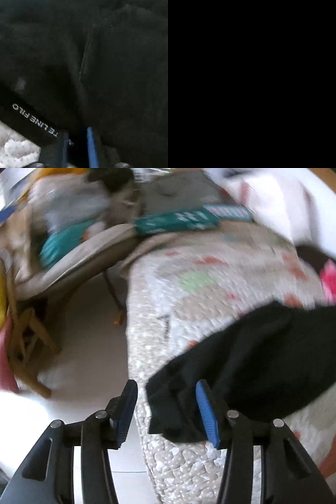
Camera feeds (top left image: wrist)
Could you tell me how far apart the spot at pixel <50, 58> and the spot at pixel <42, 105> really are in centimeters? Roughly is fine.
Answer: 4cm
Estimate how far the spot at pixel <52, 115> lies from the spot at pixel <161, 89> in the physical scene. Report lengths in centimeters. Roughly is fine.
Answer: 8cm
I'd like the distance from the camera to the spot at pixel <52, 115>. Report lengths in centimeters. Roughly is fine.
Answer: 13cm
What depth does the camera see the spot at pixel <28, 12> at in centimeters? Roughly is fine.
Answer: 15cm
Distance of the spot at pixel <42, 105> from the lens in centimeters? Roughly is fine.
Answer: 13cm
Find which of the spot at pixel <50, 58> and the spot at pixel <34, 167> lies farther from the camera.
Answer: the spot at pixel <50, 58>
